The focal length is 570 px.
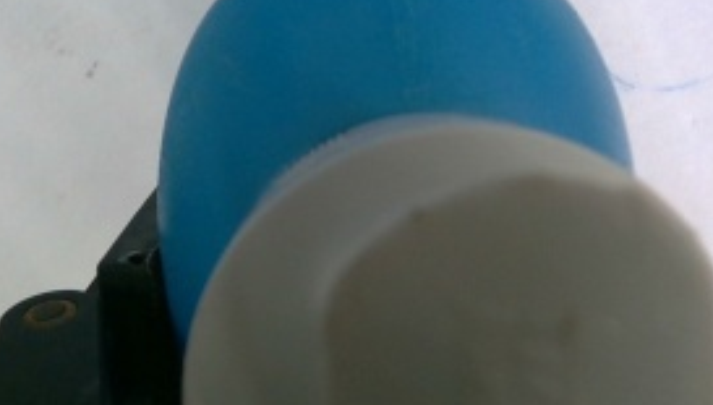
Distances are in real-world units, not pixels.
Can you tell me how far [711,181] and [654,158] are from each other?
0.088 feet

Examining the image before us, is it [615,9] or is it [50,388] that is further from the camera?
[615,9]

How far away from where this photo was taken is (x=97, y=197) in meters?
0.240

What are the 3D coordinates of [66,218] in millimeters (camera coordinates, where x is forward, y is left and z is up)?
(242, 128, -7)

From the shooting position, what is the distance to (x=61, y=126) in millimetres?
232

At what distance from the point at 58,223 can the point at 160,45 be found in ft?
0.298

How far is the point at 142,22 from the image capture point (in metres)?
0.224

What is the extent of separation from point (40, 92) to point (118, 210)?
0.059m

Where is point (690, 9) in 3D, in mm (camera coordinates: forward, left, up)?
(231, -133, 77)

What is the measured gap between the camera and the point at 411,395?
0.063m

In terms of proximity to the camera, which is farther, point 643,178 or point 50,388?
point 643,178

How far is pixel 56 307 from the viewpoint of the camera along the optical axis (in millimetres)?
83

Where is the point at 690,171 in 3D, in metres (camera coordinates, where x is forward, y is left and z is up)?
(0.247, -0.140, 0.014)

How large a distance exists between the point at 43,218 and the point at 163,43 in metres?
0.094

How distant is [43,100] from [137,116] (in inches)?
1.61

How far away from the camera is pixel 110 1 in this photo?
0.221 metres

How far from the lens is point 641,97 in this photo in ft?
0.783

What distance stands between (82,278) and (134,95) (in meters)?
0.086

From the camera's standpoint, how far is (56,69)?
0.227 m

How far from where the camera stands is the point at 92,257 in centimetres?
24.6
